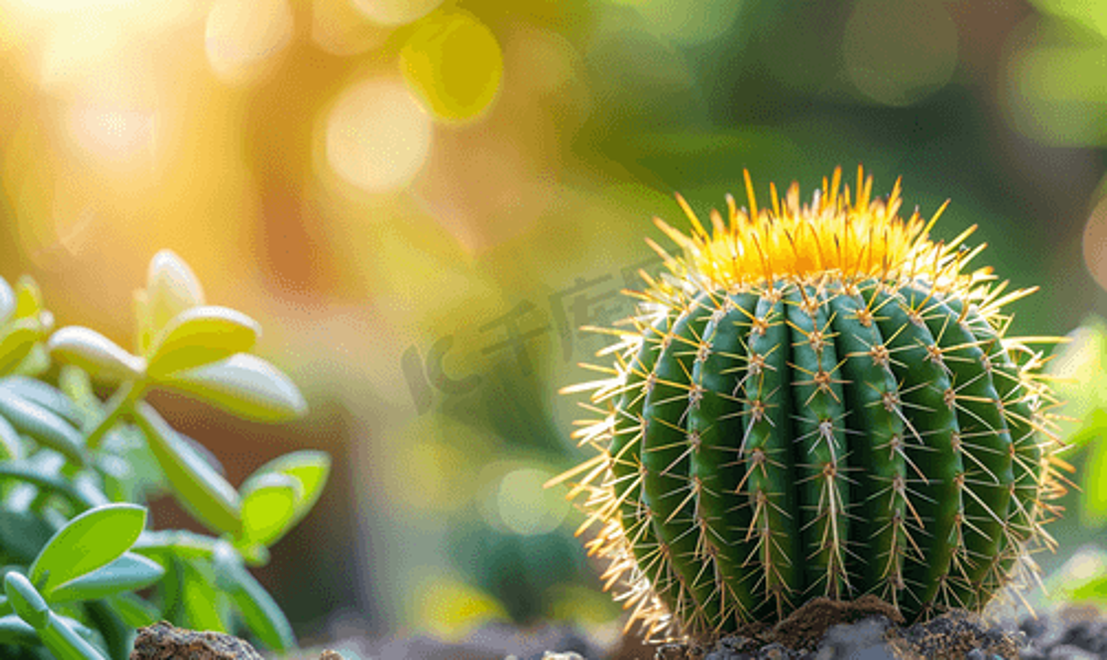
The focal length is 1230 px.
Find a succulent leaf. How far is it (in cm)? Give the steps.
Position in the image: (243, 388)
Opposite edges: (166, 377), (307, 403)
Span in the image = √((307 - 166)² + (403 - 377)²) = 143 px
Actual span ≈ 3.7 cm
Distance = focal length × actual span / span in the image = 1230 × 3.7 / 143 = 31.8 cm
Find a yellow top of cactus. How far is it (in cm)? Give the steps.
Position in the image: (817, 238)
Opposite edges: (650, 243), (980, 247)
Span in the image = √((980 - 650)² + (247 - 243)²) = 330 px
Actual span ≈ 8.3 cm
Distance = focal length × actual span / span in the image = 1230 × 8.3 / 330 = 30.9 cm
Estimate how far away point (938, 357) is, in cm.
28.9
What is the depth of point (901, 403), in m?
0.284
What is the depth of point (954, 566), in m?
0.298
